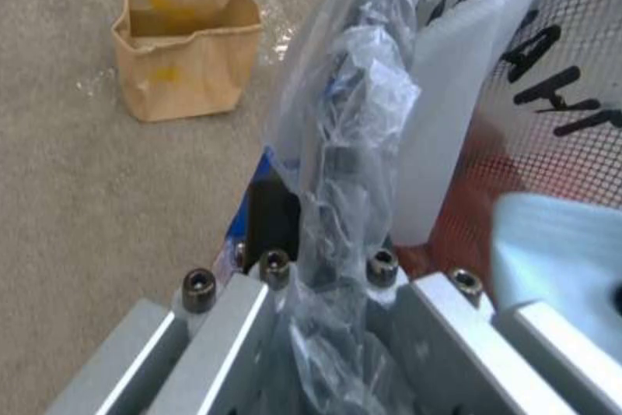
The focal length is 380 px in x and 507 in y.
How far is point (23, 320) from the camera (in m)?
0.338
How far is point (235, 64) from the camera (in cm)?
47.1
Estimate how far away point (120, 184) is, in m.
0.411
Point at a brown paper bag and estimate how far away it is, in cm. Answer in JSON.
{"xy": [187, 58], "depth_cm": 44.3}
